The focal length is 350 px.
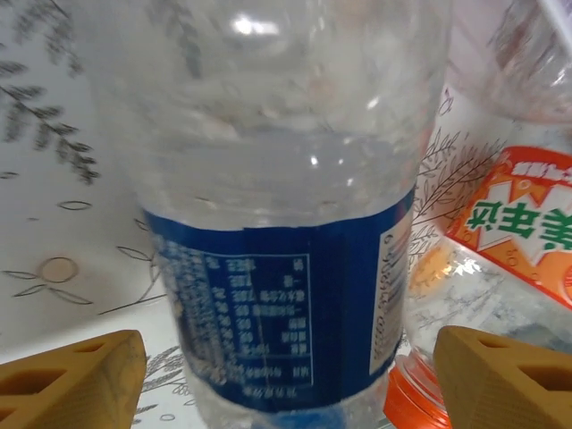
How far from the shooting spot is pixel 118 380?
0.081 meters

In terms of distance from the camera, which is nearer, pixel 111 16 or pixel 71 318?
pixel 111 16

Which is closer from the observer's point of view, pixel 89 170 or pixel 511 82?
pixel 89 170

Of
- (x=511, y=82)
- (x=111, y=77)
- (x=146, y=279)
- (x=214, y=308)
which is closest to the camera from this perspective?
(x=214, y=308)

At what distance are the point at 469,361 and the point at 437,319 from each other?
0.371ft

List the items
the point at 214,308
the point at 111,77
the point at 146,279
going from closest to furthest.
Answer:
1. the point at 214,308
2. the point at 111,77
3. the point at 146,279

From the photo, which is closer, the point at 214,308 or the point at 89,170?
the point at 214,308

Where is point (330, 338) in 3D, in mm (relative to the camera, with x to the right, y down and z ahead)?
(8, 22, 61)

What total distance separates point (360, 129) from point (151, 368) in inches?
4.17

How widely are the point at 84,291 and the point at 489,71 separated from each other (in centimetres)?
15.3

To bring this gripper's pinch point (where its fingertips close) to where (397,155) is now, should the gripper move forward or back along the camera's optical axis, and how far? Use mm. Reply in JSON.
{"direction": "forward", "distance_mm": 29}

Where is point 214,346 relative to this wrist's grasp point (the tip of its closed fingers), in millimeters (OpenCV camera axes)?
(-14, -11, -29)

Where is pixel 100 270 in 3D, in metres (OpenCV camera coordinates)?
(-0.051, 0.016, 0.098)

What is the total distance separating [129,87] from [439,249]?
0.421 ft

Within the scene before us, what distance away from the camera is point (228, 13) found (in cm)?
8.6

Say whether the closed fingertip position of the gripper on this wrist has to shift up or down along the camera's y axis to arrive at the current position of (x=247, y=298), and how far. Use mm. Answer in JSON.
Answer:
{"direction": "up", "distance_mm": 21}

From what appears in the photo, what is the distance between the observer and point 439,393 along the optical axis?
134mm

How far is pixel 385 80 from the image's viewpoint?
0.111 metres

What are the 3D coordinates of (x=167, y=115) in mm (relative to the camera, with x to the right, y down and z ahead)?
(-29, -25, 88)

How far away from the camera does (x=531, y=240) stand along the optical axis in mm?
112

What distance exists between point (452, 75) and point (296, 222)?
10.1cm

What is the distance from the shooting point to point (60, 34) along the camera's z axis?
0.074 meters

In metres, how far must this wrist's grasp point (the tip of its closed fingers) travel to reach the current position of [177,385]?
0.059

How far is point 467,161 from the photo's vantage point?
0.143m

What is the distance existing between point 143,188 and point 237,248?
0.161ft

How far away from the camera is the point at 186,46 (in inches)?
3.35

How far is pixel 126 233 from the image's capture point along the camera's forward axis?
0.319 ft
